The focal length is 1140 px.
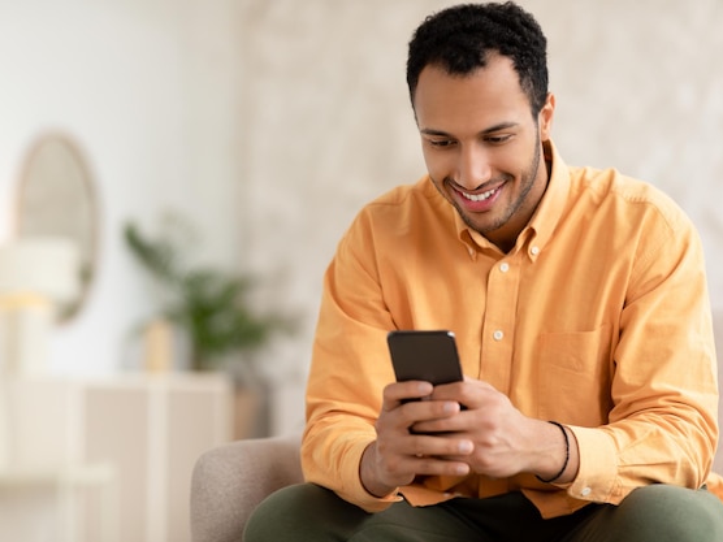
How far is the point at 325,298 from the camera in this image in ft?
6.39

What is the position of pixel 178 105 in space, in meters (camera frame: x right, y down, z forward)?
(-0.96, -0.86, 5.93)

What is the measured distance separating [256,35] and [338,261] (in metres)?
4.16

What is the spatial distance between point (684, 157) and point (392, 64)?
1536 mm

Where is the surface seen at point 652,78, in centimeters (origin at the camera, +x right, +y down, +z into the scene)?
(120, -80, 472)

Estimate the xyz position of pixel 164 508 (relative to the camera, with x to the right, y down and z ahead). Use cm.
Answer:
(-86, 104, 494)

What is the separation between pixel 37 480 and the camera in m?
4.38

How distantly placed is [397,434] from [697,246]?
608 mm

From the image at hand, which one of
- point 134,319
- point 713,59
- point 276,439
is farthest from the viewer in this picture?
point 134,319

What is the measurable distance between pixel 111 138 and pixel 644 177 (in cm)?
247

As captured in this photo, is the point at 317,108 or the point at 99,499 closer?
the point at 99,499

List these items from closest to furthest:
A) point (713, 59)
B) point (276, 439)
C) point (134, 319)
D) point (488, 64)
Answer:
1. point (488, 64)
2. point (276, 439)
3. point (713, 59)
4. point (134, 319)

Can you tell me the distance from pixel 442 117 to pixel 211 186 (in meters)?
4.43

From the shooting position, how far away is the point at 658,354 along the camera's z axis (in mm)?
1681

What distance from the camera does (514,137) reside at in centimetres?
174

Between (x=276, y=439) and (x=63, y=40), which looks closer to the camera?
(x=276, y=439)

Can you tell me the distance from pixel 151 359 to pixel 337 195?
120cm

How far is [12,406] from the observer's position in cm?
458

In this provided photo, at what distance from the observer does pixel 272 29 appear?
231 inches

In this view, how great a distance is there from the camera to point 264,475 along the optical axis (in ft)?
6.24

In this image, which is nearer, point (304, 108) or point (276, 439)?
point (276, 439)

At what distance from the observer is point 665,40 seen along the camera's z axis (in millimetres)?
4687

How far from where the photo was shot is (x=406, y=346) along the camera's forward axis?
4.78 feet
